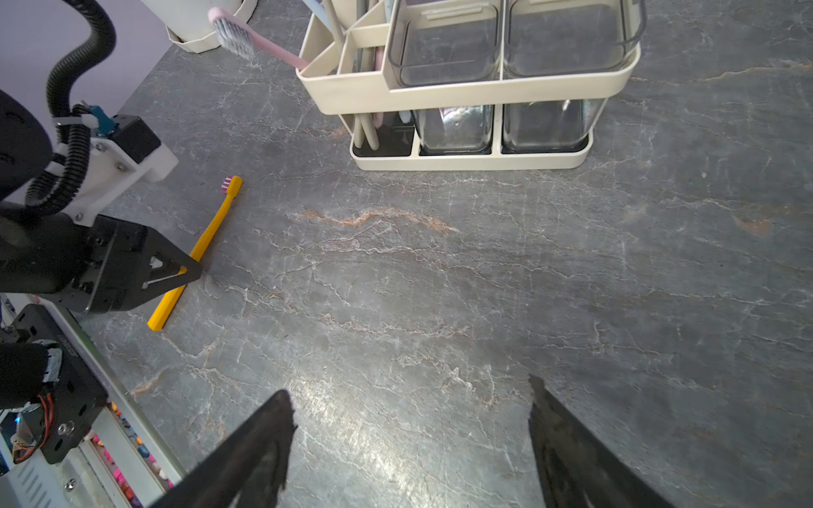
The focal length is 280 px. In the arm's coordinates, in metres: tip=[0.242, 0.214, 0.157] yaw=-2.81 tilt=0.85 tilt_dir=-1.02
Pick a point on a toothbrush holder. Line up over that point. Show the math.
Toothbrush holder: at (466, 94)
Spot straight below the gripper: (452, 383)
Error right in the image ≈ 0.026 m
Error up in the image ≈ 0.178 m
Image right, in the arm's axes = (cos(yaw), sin(yaw)) = (cos(-2.81), sin(-2.81)) = (-0.946, -0.326)
Image up, in the arm's axes = (-sin(yaw), cos(yaw)) = (0.326, -0.946)
Move = error right * image right + error up * image up = 0.026 * (-0.946, -0.326) + 0.178 * (0.326, -0.946) = (0.033, -0.177) m
New position = tip + move = (0.242, 0.214) + (0.033, -0.177) = (0.275, 0.037) m
Distance to move = sqrt(0.033^2 + (-0.177)^2) = 0.180 m
Already lined up (within 0.02 m)? 0.180 >= 0.02, so no
